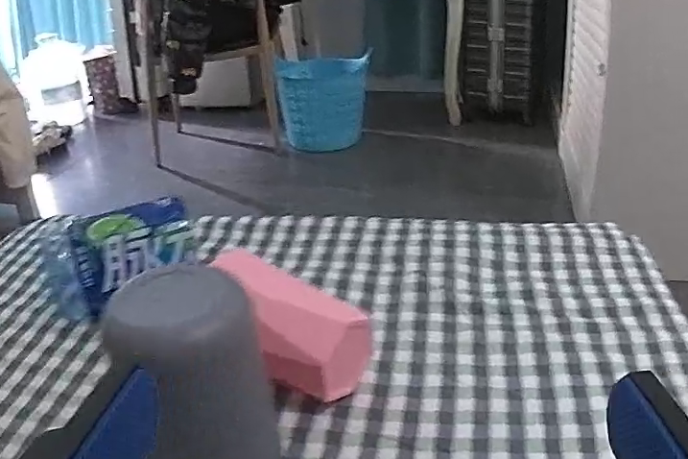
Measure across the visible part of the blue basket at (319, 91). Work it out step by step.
Actual size ≈ 30.4 cm
Edge pixels: (280, 107), (363, 100)
Apparent size = √((363 - 280)² + (107 - 100)²) = 83 px
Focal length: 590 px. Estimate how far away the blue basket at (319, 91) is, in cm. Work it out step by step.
Depth = focal length · actual size / apparent size = 590 · 30.4 / 83 = 216.1 cm
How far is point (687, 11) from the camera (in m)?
1.043
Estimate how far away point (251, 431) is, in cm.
24.9
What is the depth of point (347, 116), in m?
2.147
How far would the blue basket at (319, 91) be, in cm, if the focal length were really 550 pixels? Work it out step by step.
Depth = focal length · actual size / apparent size = 550 · 30.4 / 83 = 201.4 cm
